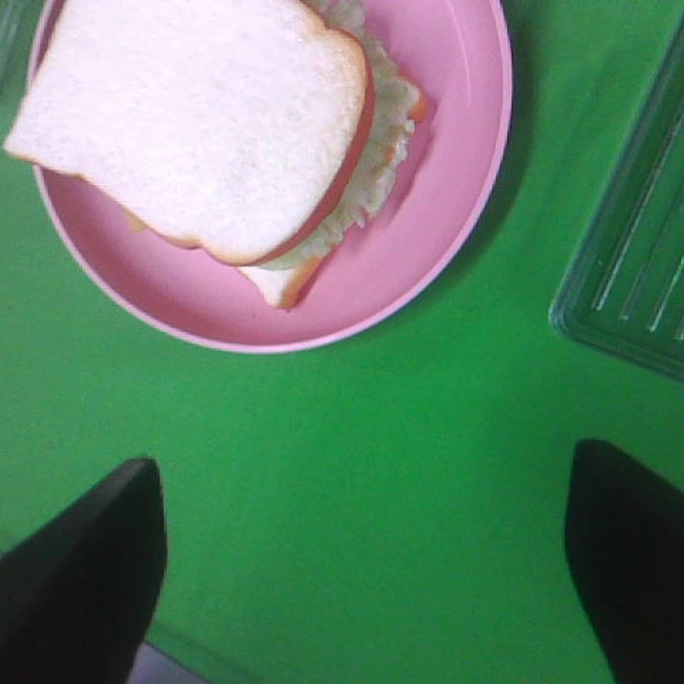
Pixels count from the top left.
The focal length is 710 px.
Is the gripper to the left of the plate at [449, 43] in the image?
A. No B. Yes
B
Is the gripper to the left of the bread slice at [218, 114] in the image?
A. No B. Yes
A
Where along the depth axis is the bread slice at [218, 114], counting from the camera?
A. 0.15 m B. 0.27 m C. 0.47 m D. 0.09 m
B
